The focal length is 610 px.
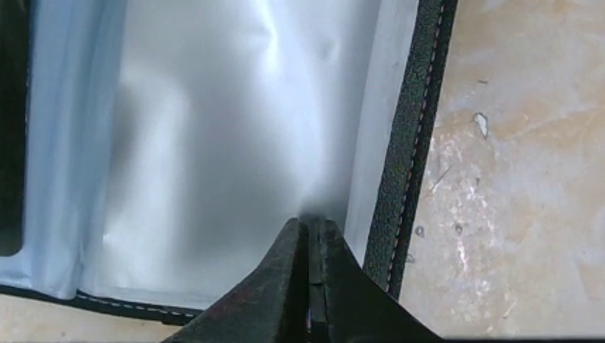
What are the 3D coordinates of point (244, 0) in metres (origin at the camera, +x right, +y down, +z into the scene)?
(-0.013, -0.039, 0.137)

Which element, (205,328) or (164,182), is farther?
(164,182)

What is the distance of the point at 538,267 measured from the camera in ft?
0.518

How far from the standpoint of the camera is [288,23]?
0.453 ft

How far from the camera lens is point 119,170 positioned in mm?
145

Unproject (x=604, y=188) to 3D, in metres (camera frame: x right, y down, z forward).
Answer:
(0.079, 0.004, 0.156)

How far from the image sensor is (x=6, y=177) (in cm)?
14.4

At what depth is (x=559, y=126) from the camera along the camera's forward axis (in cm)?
15.5

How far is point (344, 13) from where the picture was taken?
13.8 cm

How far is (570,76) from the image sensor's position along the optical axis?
15.4 centimetres

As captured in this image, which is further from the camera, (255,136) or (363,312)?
(255,136)

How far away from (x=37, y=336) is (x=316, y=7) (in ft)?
0.349

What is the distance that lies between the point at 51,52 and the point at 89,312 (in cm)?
6.4

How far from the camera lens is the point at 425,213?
0.512 feet

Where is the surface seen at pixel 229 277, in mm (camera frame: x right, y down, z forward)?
(-18, 26, 150)

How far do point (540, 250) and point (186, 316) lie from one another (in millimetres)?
92

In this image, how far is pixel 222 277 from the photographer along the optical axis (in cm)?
15.0

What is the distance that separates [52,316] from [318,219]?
71 millimetres

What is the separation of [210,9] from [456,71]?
0.206ft

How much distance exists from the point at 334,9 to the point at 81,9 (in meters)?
0.058
